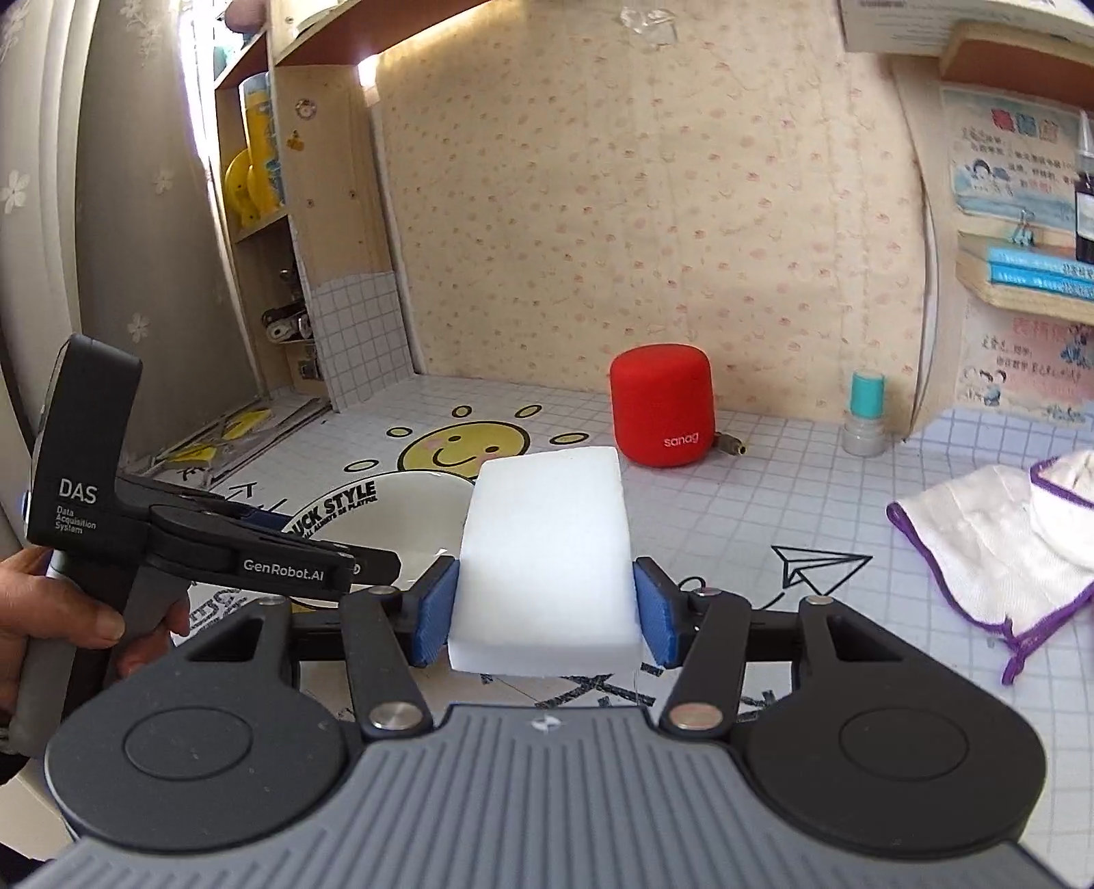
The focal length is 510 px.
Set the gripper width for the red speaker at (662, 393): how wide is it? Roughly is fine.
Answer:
0.08 metres
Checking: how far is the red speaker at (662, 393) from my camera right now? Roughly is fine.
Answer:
0.35 metres
